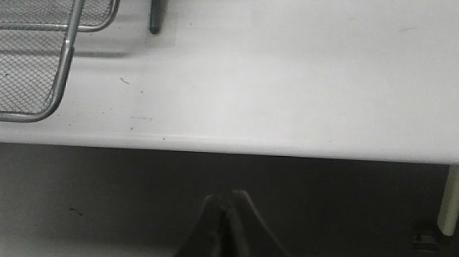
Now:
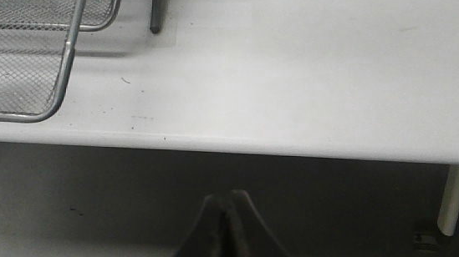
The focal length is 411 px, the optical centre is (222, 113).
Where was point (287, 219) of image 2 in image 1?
[286, 219]
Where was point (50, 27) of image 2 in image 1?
[48, 27]
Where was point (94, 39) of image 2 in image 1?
[93, 40]
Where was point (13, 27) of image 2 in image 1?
[12, 27]
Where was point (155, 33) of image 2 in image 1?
[154, 33]
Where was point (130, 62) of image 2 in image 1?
[129, 62]
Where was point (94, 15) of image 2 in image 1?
[92, 15]
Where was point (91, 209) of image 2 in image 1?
[91, 210]
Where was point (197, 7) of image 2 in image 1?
[196, 7]
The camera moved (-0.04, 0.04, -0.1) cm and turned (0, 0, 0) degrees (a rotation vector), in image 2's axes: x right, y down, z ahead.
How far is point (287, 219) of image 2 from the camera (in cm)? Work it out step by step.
In image 1: (286, 219)
Lens distortion: small
With the camera's turn undone = (286, 219) rotated by (0, 0, 0) degrees = (286, 219)
Parallax in x = 286 - 287 = -1 px, too small to triangulate
Depth ≈ 102.3 cm
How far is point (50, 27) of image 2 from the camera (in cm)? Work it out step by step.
In image 1: (48, 27)
Lens distortion: small
With the camera's turn undone = (48, 27) rotated by (0, 0, 0) degrees = (48, 27)
Parallax in x = 48 - 50 = -2 px, too small to triangulate
Depth ≈ 37.0 cm
